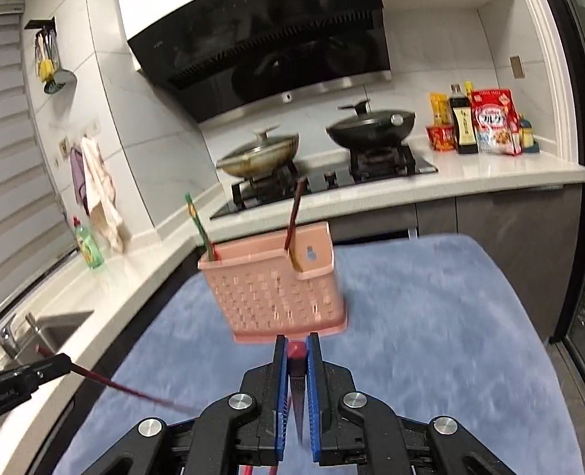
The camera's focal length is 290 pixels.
> Is pixel (279, 96) nearer the camera than pixel (330, 194), or is it the reverse? Reply in plain English.
Pixel (330, 194) is closer to the camera.
> Checking: how far is pixel (200, 265) from my camera right now? Reply in plain English.
About 40.0cm from the camera.
> Can you tell me which is farther away, pixel (141, 409) or pixel (192, 224)? Reply in plain English.
Looks like pixel (192, 224).
> Tell me how far into the scene pixel (68, 254) sits, measured from the camera. Reply in plain English.
I'd say 96.7cm.
> Pixel (508, 463) — depth? Reply in plain English.
Close to 15.3cm.
> Pixel (508, 463) to pixel (279, 96), how far? Reply in plain English.
approx 132.9cm
> distance from pixel (200, 265) to pixel (68, 254)? Reply in plain English.
Roughly 99.4cm in a straight line.
